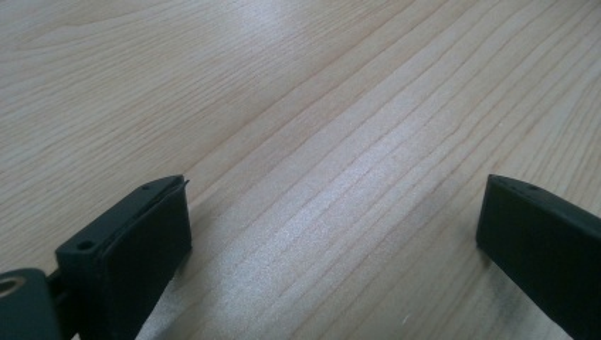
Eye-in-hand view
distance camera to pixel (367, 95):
12.2 centimeters
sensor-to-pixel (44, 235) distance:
9.8 centimeters
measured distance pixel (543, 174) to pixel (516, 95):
3.5 centimeters
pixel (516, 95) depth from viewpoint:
12.2 centimeters
